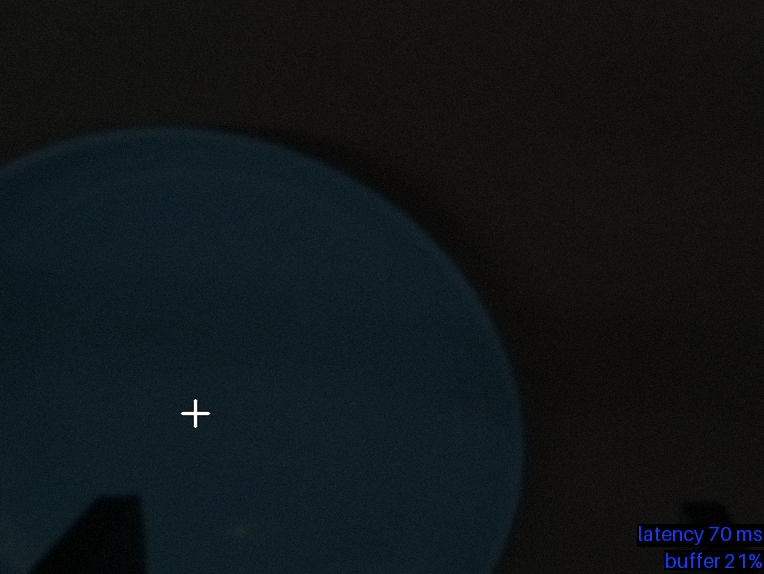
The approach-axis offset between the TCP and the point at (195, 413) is 12.8 cm.
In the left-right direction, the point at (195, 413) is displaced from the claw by 8.0 cm left.
